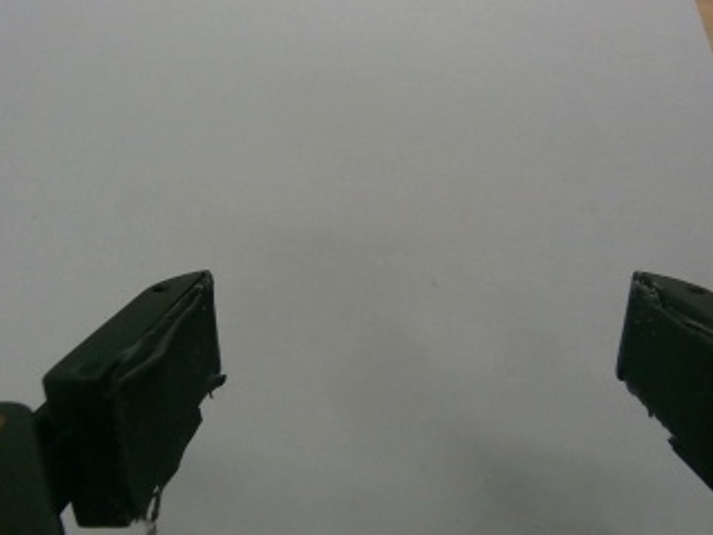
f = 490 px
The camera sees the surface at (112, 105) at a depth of 8.9 inches.
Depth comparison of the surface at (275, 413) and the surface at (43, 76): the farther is the surface at (43, 76).
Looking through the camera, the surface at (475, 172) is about 7.7 inches away.
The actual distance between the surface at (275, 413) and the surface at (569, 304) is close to 3.9 inches.
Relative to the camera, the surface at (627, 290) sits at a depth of 6.2 inches.
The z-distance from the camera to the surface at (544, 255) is 6.6 inches.
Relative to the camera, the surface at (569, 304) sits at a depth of 6.1 inches.
